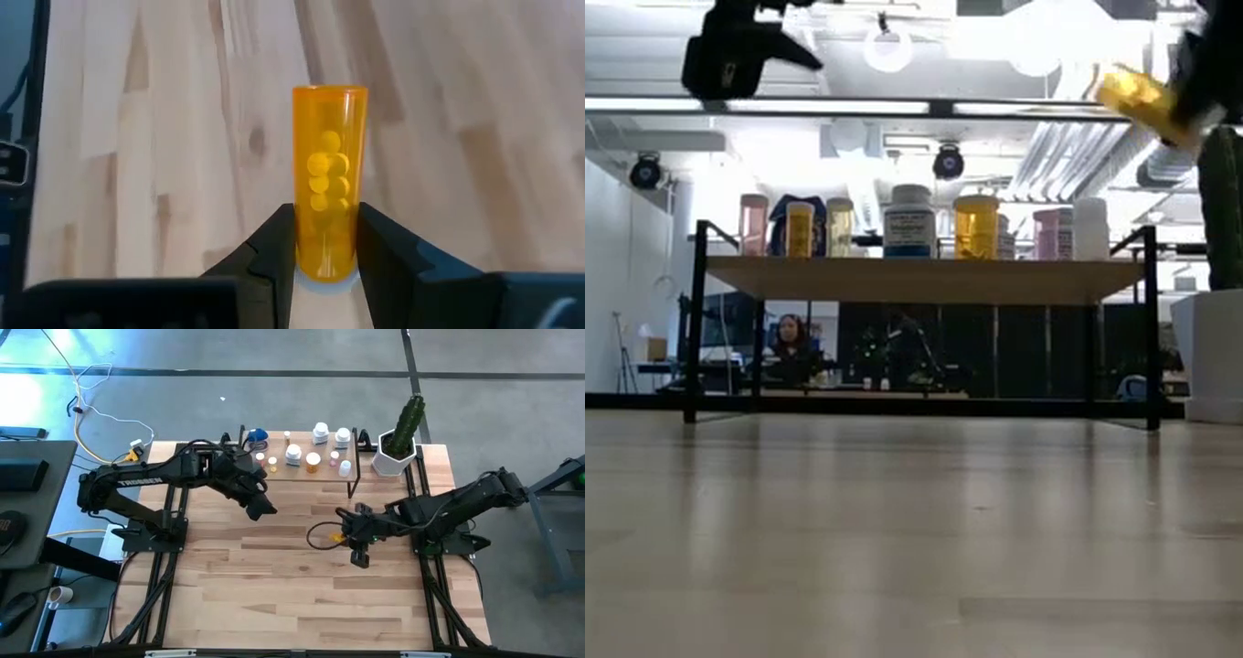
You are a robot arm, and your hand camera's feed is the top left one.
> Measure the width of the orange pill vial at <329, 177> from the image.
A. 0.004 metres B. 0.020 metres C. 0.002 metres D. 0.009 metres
B
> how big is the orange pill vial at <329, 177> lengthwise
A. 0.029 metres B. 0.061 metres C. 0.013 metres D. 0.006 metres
B
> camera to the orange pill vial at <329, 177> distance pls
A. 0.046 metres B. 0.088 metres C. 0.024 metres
B
